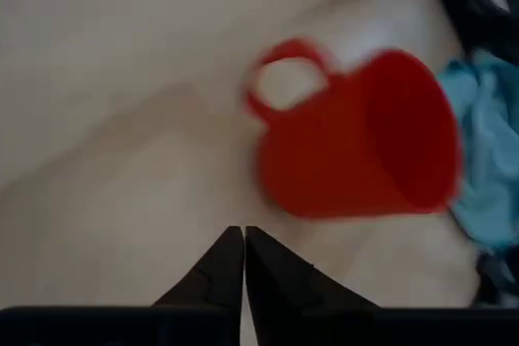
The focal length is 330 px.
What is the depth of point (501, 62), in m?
0.371
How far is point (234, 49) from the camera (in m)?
0.235
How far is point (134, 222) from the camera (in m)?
0.185
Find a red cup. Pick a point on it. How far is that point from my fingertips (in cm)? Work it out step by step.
Where the fingertips would meet: at (246, 243), depth ≈ 11.0 cm
Red cup: at (359, 149), depth ≈ 15.7 cm
Forward = object depth − fingertip depth = 15.7 − 11.0 = 4.7 cm
Right of the fingertips ≈ 5.8 cm
Down from the fingertips ≈ -3.7 cm
Total distance = √(forward² + right² + down²) = √(4.7² + 5.8² + (-3.7)²) = 8.3 cm
